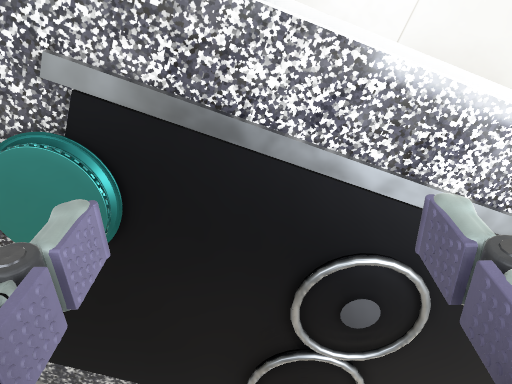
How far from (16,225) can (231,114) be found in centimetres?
27.5

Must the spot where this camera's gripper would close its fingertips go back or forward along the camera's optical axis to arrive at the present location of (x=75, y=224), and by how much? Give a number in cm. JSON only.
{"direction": "back", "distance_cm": 1.8}

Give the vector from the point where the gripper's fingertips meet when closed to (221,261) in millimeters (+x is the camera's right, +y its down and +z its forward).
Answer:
(-45, 76, 373)

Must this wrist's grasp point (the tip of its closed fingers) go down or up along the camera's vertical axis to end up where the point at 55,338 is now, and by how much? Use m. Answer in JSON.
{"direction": "down", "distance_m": 0.028}

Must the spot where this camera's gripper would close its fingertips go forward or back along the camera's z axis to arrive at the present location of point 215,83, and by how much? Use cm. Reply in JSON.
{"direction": "forward", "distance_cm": 27.3}

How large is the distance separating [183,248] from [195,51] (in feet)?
0.765

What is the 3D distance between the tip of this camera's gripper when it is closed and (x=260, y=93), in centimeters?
29.8

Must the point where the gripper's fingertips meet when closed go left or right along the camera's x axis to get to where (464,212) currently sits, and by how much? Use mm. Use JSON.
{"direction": "right", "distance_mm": 60}

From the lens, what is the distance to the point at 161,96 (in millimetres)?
409

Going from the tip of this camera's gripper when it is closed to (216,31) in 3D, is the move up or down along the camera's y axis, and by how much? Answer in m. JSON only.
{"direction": "up", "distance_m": 0.163}

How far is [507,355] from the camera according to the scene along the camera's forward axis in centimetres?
9.1

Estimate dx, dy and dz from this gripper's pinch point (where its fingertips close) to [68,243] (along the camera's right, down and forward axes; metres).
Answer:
(-0.055, 0.004, -0.024)

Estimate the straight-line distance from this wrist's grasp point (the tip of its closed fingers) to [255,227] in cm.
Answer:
34.9

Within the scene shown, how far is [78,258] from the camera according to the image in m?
0.120

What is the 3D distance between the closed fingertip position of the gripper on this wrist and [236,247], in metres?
0.367

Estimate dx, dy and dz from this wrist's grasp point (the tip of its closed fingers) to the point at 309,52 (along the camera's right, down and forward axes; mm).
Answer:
(50, -146, 257)

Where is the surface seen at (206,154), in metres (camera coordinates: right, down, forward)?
(-0.053, -0.041, 0.443)

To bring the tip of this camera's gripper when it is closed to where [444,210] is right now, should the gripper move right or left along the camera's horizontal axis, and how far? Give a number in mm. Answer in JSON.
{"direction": "right", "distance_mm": 55}

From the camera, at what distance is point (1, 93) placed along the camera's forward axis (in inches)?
16.52

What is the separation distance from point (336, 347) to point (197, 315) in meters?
0.200
